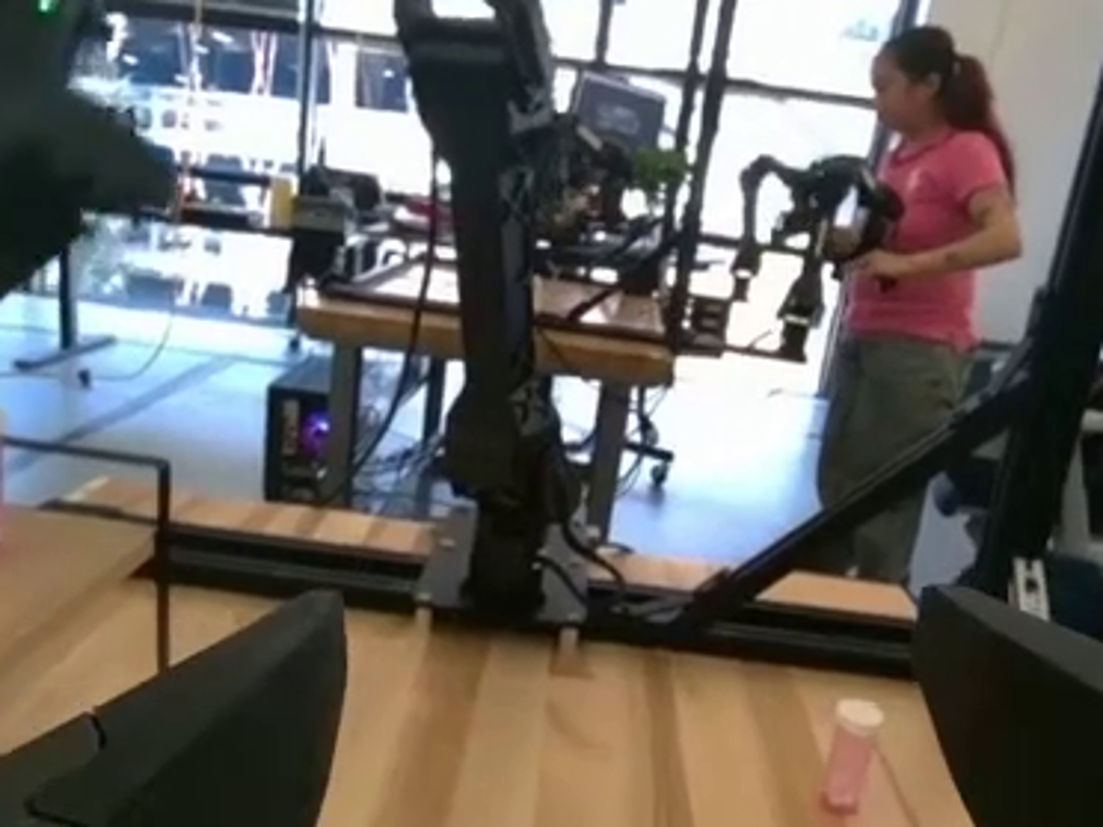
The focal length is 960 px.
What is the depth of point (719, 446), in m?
3.95
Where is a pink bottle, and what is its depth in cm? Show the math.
Location: (861, 718)
Endpoints: (844, 814), (861, 700)
Span in the image = √((861 − 844)² + (814 − 700)²) = 115 px
Real span ≈ 6.7 cm
Distance from the camera = focal length × real span ÷ span in the image = 960 × 6.7 ÷ 115 = 55.9 cm
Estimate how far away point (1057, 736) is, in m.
0.08
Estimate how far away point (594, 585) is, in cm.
76.7
